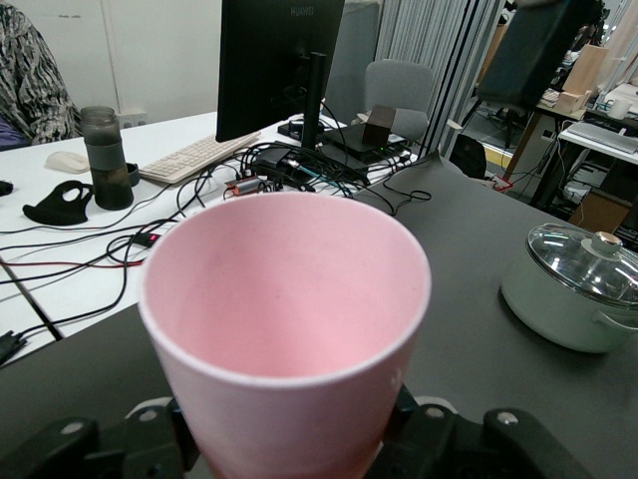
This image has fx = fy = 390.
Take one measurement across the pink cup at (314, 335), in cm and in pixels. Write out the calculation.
Real size ≈ 5.5 cm
Edge pixels: (151, 335), (415, 335)
Apparent size = 415 − 151 = 264 px
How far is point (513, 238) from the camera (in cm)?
102.1
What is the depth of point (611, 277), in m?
0.665
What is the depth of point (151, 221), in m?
0.852
